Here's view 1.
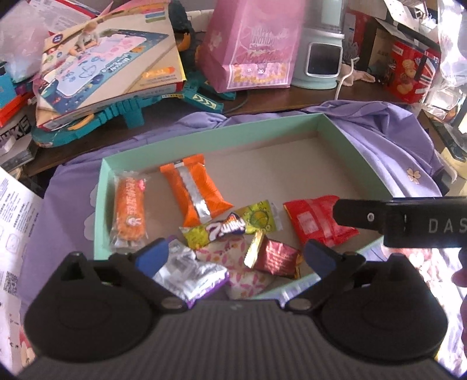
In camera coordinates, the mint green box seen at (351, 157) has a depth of 12.3in.
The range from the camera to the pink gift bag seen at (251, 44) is 13.9in.
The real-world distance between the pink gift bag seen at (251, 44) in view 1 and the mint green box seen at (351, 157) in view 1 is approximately 11.0in.
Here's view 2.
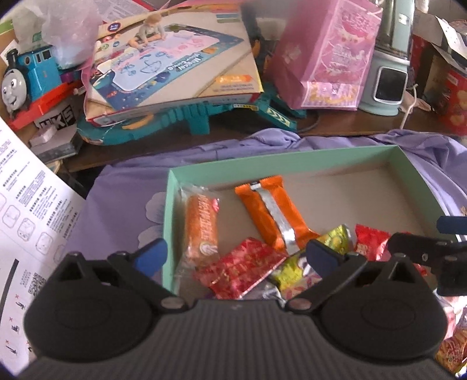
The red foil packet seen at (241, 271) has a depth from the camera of 8.0in.
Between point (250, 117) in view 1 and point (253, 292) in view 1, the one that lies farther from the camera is point (250, 117) in view 1.
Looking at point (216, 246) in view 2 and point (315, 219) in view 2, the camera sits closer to point (216, 246) in view 2.
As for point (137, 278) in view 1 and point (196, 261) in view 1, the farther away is point (196, 261) in view 1.
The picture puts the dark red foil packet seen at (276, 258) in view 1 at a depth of 9.2in.
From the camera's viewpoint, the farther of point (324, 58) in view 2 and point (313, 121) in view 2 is point (313, 121) in view 2.
